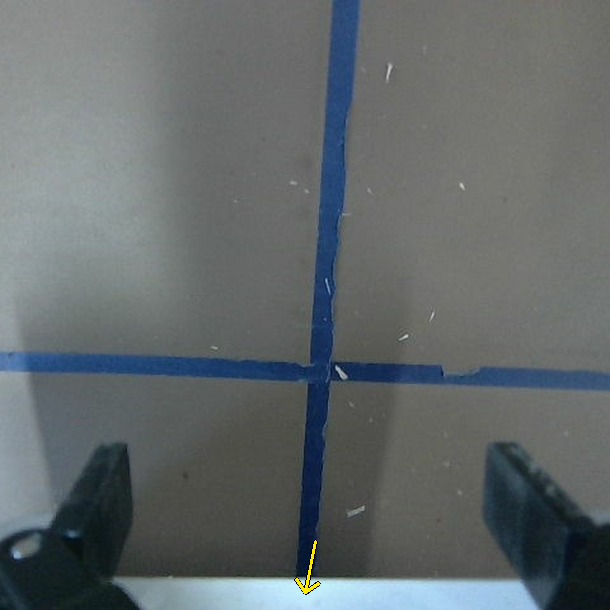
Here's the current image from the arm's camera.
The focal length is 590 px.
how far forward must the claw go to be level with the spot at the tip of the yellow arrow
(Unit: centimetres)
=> 6.7 cm
